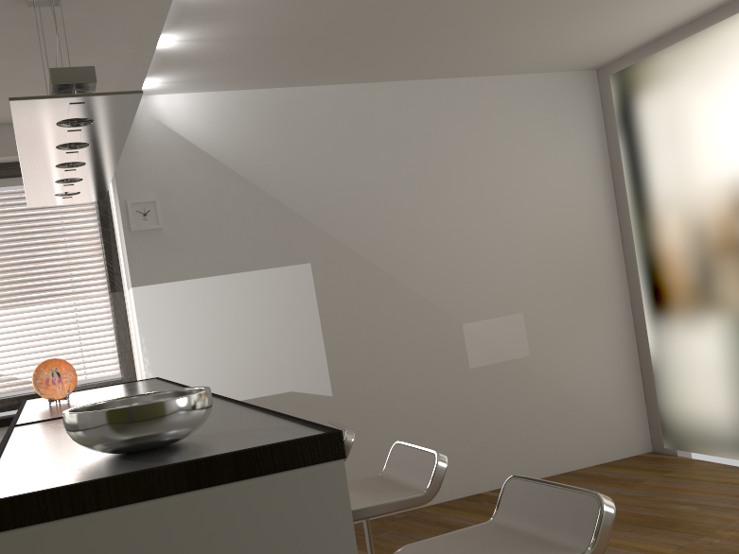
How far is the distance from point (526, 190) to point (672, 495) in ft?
7.19

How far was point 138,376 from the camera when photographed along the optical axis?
5.18 meters

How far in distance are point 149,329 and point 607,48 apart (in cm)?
340

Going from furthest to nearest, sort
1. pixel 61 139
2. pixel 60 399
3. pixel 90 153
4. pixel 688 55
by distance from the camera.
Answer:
pixel 688 55 > pixel 60 399 > pixel 90 153 > pixel 61 139

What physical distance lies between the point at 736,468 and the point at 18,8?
4.70 meters

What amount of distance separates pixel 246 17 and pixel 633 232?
3.23m

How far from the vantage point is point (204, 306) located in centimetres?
496

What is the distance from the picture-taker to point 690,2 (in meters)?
4.82

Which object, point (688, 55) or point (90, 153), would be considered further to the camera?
point (688, 55)

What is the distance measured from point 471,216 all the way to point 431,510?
1.94 metres

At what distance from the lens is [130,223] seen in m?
4.83

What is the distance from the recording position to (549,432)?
5728 mm

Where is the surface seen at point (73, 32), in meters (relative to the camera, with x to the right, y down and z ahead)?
(-1.25, -1.03, 3.52)

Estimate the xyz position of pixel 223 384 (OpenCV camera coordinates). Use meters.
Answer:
(-0.87, 0.64, 4.96)

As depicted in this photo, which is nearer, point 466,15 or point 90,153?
point 90,153

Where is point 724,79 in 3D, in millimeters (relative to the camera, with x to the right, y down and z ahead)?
(2064, -1146, 5006)

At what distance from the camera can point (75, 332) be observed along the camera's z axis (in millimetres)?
4970

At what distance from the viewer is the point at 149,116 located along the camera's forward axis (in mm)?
4930

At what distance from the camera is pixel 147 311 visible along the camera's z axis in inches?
190

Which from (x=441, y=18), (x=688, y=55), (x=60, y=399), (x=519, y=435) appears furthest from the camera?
(x=519, y=435)

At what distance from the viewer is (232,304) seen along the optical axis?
5016 millimetres

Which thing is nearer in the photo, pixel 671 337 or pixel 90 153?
pixel 90 153

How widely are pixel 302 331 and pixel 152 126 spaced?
1.51 m
